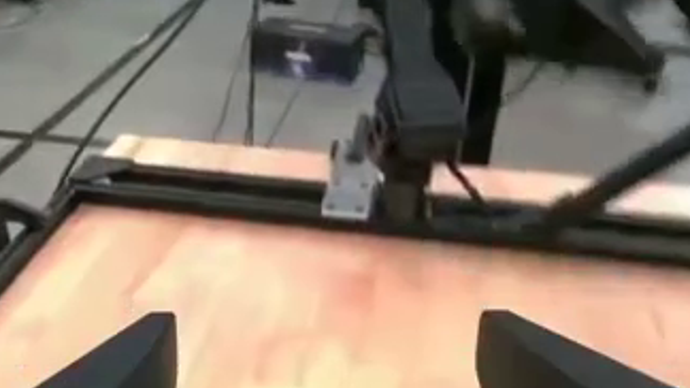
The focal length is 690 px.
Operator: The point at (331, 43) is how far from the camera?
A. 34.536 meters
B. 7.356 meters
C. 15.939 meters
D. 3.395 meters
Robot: D.
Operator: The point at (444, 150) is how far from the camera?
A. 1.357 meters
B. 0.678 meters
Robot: B.
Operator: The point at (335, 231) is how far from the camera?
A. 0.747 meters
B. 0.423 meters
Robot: A.
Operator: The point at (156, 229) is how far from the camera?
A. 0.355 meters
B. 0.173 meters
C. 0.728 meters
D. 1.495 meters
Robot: C.
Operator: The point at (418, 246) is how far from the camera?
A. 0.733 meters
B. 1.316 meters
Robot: A.
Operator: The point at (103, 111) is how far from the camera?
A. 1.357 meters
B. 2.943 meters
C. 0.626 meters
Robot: B.
